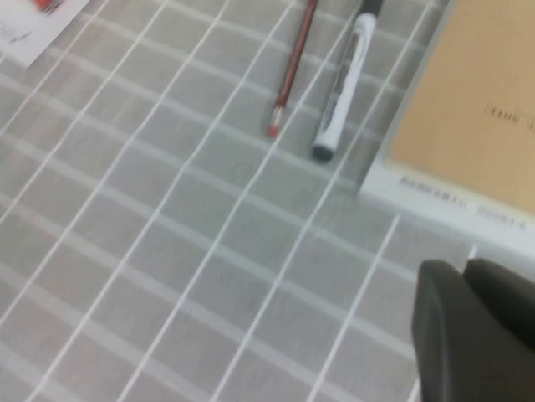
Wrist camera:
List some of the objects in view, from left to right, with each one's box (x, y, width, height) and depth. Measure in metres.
1. white paper: [0, 0, 89, 67], 0.422 m
2. whiteboard marker: [313, 0, 70, 162], 0.337 m
3. brown notebook: [389, 0, 146, 214], 0.314 m

